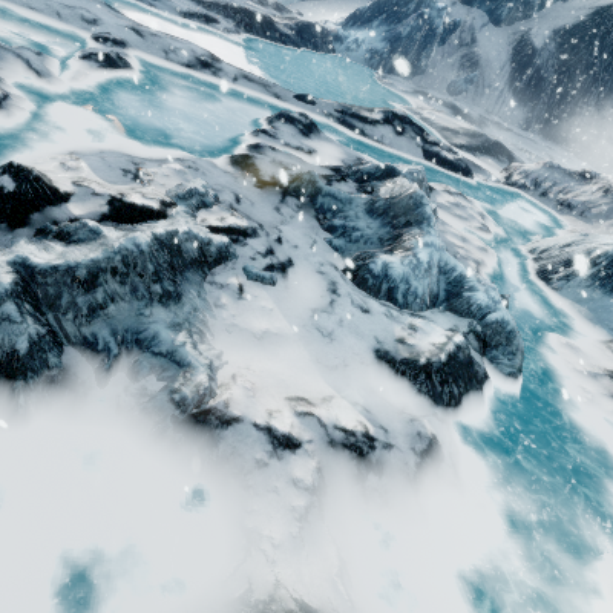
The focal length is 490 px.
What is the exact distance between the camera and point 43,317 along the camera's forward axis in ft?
13.4

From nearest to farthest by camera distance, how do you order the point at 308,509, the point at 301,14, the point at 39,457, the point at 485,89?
the point at 39,457, the point at 308,509, the point at 485,89, the point at 301,14

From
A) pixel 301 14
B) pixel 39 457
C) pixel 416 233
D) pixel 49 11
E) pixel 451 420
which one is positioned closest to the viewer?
pixel 39 457

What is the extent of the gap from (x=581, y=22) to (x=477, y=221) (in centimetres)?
3439

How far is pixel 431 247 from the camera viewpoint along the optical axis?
7.82 m

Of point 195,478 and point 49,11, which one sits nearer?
point 195,478

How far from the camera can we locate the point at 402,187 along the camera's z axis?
344 inches

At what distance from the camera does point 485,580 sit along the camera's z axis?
4728 millimetres

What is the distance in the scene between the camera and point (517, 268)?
1208 cm

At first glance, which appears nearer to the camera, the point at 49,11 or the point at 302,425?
the point at 302,425

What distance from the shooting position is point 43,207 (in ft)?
16.8

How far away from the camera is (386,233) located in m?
8.23

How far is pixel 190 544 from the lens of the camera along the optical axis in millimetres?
3701

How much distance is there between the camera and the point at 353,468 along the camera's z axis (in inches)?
184

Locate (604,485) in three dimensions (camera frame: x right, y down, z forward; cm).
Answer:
(363, 216, 664)

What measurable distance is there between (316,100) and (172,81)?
543cm

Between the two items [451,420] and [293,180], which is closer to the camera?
[451,420]

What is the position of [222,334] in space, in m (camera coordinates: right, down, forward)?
(-0.92, 0.28, 5.26)

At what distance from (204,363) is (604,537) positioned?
189 inches

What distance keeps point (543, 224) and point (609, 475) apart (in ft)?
37.3

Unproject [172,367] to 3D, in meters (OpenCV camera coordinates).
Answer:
(-1.26, 0.54, 4.50)

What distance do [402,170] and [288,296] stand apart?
4741 mm

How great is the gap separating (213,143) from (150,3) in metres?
12.9
